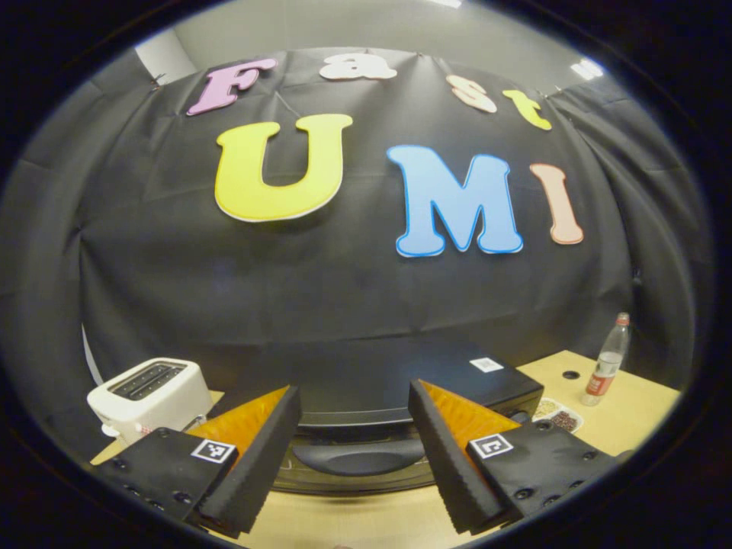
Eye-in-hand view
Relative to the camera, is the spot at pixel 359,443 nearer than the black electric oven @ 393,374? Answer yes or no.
Yes.
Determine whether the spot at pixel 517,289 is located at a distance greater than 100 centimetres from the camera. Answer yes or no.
No.
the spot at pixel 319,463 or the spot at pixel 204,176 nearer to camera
spot at pixel 319,463
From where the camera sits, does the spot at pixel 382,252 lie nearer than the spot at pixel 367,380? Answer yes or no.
No.
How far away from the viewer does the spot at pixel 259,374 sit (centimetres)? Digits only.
26.0
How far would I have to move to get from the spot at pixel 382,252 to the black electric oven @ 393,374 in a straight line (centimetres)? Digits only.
30.2
